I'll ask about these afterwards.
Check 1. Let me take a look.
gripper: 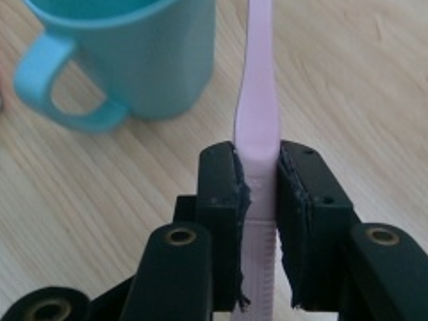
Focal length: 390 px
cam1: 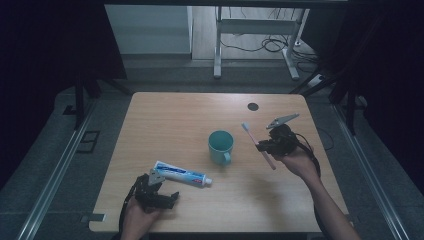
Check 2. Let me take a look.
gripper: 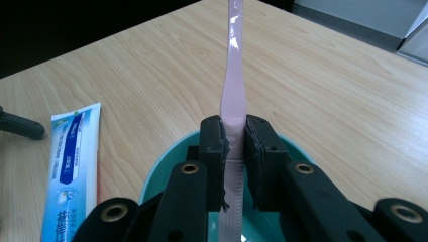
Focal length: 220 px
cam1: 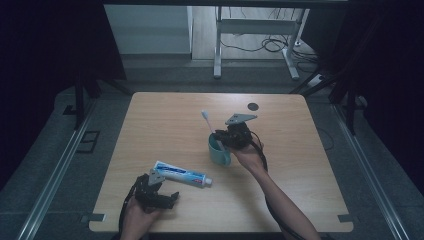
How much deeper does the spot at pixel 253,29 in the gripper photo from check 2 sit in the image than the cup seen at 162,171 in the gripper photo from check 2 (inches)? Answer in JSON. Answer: {"answer_in": 10.8}
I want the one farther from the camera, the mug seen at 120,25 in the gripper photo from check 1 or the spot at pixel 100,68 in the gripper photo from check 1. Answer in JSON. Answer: {"answer": "spot at pixel 100,68 in the gripper photo from check 1"}
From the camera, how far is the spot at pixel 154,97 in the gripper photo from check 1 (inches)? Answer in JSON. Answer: {"answer_in": 8.4}
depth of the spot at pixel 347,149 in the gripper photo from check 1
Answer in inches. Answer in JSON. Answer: {"answer_in": 9.0}
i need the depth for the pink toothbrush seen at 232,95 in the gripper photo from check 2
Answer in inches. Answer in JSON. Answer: {"answer_in": 3.9}
